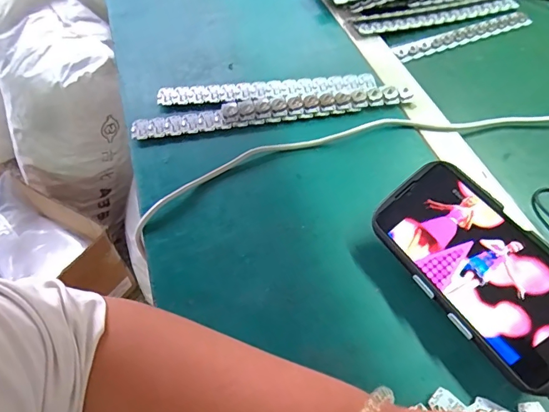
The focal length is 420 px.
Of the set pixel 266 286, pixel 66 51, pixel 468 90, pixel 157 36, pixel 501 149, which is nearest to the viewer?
pixel 266 286

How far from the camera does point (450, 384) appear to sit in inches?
12.01

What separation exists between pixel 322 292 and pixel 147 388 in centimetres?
16.1

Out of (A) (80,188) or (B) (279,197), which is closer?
(B) (279,197)

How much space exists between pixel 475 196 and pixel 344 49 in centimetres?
30.1

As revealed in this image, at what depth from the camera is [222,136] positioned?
45.7 centimetres

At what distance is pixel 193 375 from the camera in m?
0.243

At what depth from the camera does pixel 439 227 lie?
0.334 m

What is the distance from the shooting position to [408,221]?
34.7cm

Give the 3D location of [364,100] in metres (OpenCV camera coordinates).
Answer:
(0.103, -0.120, 0.476)

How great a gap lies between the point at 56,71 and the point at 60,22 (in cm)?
17.8

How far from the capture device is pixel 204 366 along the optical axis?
248 mm

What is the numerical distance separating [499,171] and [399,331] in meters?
0.215

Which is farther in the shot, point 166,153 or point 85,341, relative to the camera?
point 166,153

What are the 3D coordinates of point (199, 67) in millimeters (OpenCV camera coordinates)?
(-96, -176, 535)

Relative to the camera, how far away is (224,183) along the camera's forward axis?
1.393 feet

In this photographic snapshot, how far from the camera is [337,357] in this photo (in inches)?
12.68

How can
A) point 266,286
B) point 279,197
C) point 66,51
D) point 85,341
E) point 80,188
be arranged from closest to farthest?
point 85,341, point 266,286, point 279,197, point 66,51, point 80,188

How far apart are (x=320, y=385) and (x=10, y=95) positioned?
1.011 metres

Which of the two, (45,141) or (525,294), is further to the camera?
(45,141)

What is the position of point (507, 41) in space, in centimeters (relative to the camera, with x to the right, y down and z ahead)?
(31.7, -22.4, 57.3)

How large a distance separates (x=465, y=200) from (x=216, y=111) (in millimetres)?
279

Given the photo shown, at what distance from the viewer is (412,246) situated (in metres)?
0.340
